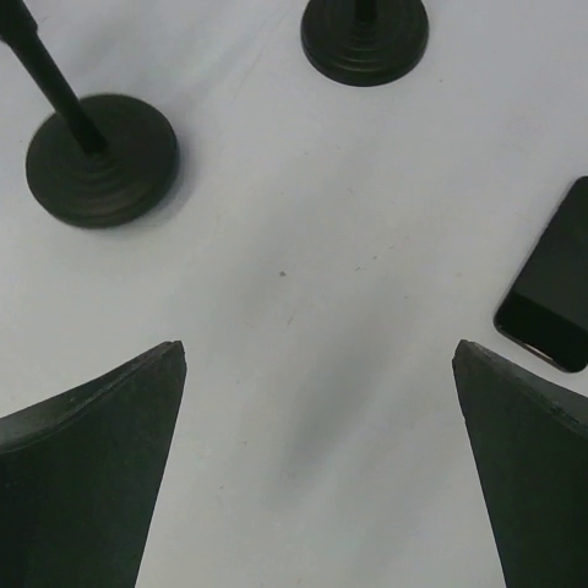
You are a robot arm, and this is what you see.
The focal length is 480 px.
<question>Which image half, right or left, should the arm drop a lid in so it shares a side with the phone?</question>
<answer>right</answer>
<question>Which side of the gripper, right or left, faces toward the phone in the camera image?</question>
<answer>right</answer>
